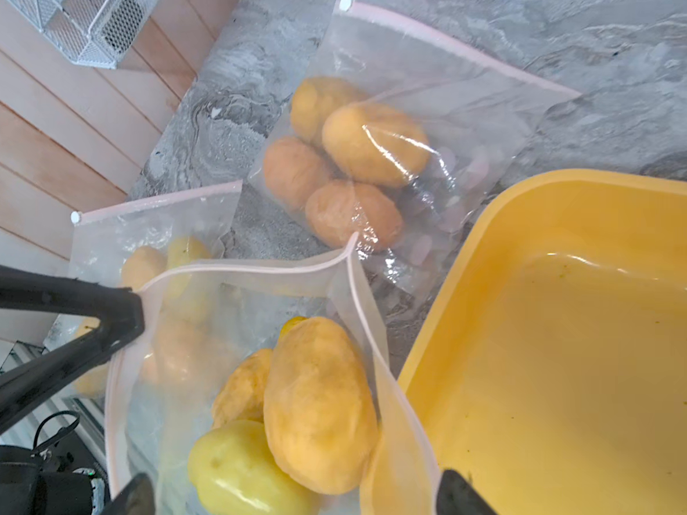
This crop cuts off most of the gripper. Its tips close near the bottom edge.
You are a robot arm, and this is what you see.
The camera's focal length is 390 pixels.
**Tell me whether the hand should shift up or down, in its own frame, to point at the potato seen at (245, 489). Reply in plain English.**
In the gripper frame, the vertical direction toward the potato seen at (245, 489) is down.

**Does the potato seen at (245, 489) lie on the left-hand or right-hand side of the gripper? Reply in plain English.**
To line up with the potato seen at (245, 489), the gripper must shift left.

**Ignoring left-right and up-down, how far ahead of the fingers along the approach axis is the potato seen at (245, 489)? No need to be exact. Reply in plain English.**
Along the gripper's pointing direction, the potato seen at (245, 489) lies ahead of the fingertips by 9 cm.

